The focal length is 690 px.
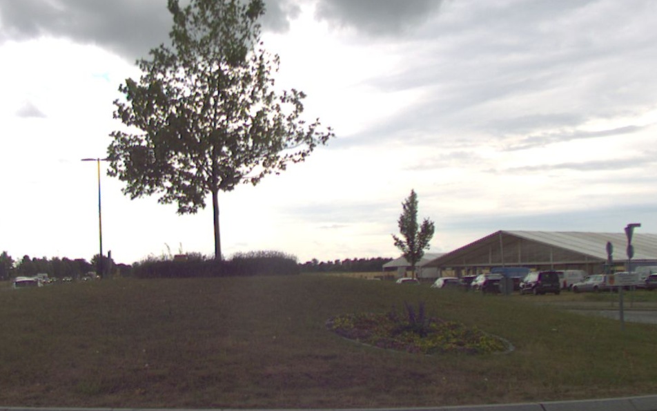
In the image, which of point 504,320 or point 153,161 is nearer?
point 504,320

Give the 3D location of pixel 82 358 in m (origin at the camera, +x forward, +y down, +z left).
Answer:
(8.30, 1.88, 3.11)

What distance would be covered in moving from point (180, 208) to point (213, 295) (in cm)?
375

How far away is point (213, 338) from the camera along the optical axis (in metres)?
9.47

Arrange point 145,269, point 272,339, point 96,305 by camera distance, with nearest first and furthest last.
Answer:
point 272,339, point 96,305, point 145,269

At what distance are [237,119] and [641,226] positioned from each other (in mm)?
23392

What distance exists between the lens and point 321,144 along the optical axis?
1705 cm

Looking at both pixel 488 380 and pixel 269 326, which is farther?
pixel 269 326

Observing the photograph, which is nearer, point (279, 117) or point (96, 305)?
point (96, 305)

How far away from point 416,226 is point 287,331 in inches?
1119

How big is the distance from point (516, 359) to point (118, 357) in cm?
518

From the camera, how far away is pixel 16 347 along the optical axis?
846 centimetres

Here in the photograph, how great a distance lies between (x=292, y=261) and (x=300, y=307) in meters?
5.56

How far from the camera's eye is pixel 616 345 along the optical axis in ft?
37.9

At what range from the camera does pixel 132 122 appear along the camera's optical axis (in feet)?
59.7

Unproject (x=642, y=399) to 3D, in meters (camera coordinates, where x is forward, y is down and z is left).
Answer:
(7.64, 1.93, -3.11)

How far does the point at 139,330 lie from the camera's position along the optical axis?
977 cm

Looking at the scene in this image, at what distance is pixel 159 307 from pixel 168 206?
8283mm

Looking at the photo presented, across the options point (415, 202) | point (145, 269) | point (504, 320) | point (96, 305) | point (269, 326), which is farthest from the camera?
point (415, 202)

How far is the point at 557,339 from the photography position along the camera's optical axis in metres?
11.4

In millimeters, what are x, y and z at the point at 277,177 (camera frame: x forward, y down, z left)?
(19046, -758, 1407)

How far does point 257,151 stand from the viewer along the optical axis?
1749 cm

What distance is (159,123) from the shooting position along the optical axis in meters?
17.7
